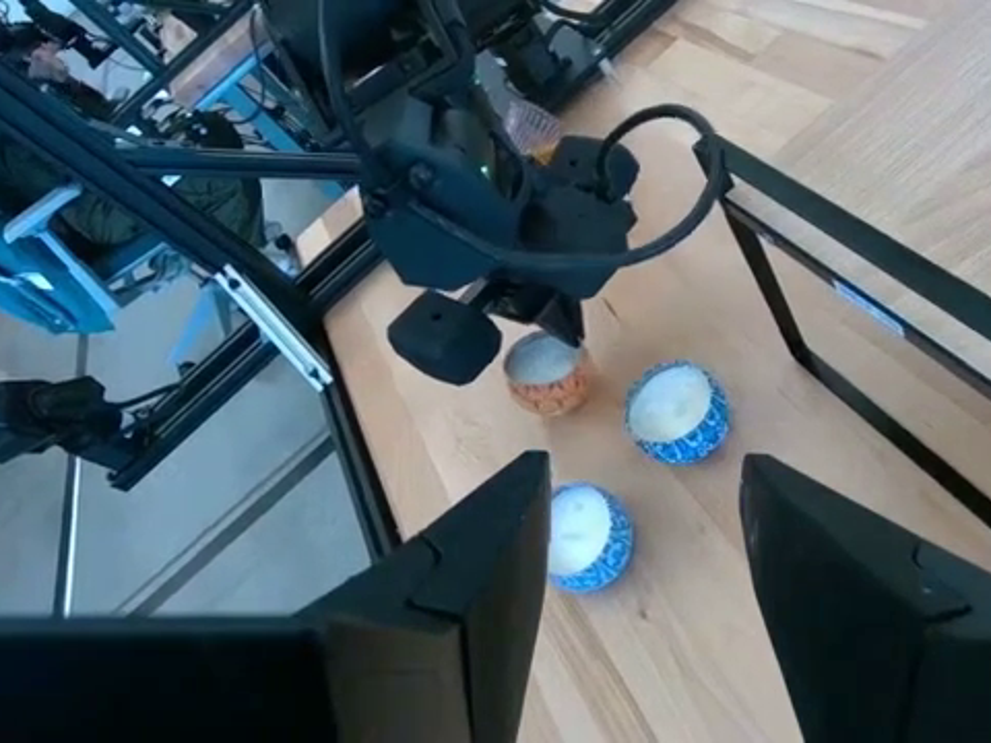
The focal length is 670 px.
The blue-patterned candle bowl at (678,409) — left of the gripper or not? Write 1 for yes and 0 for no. 0
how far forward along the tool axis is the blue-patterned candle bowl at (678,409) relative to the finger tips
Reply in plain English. About 10.9 inches along the axis.
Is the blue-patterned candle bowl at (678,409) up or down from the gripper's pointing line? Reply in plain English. You'd move down.
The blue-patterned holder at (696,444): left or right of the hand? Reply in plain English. Right!
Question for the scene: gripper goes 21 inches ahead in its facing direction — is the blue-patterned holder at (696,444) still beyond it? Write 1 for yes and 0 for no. 0
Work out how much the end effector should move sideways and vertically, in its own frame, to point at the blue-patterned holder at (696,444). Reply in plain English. Move 2.0 inches to the right and 4.9 inches down.
